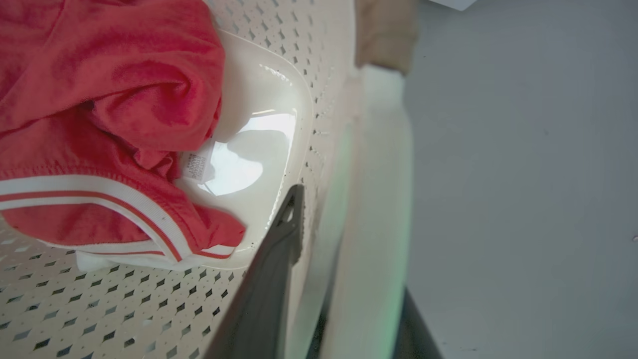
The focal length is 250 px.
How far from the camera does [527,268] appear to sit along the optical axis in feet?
1.129

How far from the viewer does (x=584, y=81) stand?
0.406 m

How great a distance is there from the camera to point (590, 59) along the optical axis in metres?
0.403

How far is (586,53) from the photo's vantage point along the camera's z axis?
0.401 metres

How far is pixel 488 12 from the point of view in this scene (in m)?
0.386

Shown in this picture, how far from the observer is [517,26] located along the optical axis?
388 mm
